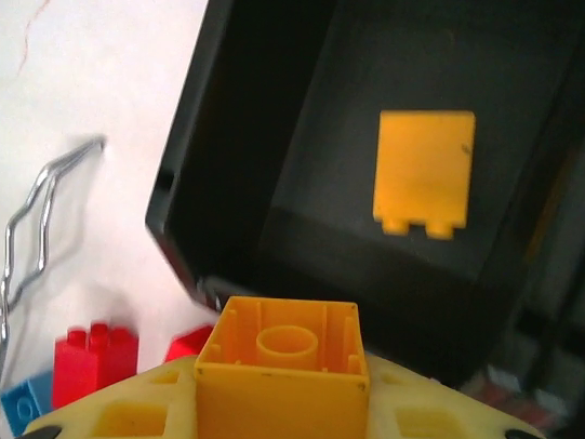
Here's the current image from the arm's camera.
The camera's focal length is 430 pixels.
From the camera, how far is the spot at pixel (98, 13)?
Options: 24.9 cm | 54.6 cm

24.9 cm

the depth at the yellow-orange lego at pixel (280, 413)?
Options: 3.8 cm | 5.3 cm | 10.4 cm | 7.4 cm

7.4 cm

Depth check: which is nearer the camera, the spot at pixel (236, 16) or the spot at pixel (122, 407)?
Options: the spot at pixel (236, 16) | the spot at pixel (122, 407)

the spot at pixel (122, 407)

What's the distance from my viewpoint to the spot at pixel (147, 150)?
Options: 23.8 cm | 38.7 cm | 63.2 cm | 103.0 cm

23.8 cm

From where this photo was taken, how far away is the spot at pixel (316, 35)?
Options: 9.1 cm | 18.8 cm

18.8 cm

